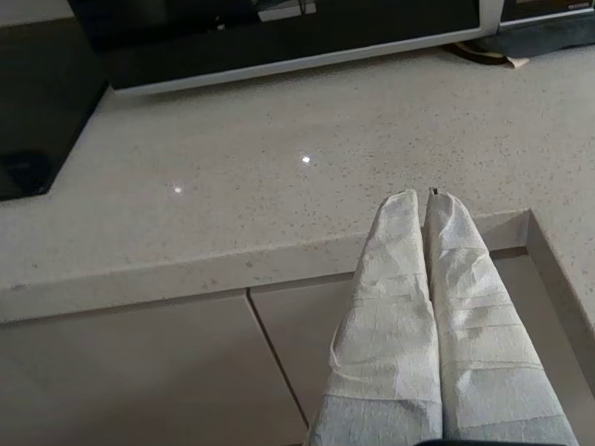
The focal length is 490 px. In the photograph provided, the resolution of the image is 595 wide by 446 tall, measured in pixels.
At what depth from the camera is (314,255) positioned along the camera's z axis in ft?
1.117

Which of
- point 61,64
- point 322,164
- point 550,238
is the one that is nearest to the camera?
point 550,238

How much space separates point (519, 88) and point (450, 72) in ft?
0.241

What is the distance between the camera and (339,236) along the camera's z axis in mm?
336

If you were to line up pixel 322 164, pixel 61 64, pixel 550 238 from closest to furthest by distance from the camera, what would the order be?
pixel 550 238, pixel 322 164, pixel 61 64

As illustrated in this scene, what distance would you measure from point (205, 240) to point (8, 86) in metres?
0.423

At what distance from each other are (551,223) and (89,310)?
1.084 ft

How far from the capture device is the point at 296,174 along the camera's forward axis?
0.404m

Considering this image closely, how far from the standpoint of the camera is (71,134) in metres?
0.525

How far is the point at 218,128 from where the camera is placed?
48.0 cm

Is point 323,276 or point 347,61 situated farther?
point 347,61

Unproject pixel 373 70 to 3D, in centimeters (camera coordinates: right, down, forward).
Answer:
(8.1, -15.9, 50.5)

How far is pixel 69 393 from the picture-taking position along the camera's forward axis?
439mm

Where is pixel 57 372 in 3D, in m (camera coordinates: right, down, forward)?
(-0.190, 0.120, 0.417)

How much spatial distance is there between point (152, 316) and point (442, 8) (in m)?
0.376

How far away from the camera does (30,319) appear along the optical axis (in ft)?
1.212

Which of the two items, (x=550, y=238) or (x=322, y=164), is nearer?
(x=550, y=238)

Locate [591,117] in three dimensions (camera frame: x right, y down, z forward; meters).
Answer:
(0.246, -0.089, 0.375)

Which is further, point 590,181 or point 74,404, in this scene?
point 74,404

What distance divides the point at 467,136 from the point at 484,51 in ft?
0.482

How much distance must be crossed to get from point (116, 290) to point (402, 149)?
0.243 meters

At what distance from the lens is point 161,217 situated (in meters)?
0.400

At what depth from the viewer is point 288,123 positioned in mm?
463
